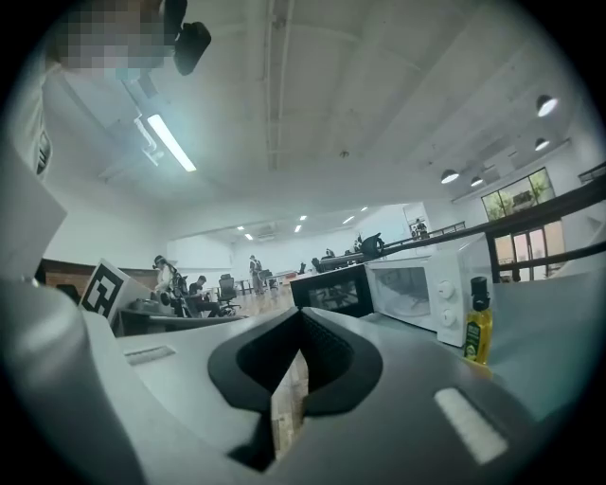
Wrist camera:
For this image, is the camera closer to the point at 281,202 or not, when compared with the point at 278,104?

nope

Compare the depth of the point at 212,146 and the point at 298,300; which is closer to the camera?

point at 298,300

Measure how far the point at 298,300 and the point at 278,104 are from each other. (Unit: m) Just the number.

2.7

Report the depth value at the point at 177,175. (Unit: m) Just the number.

2.4

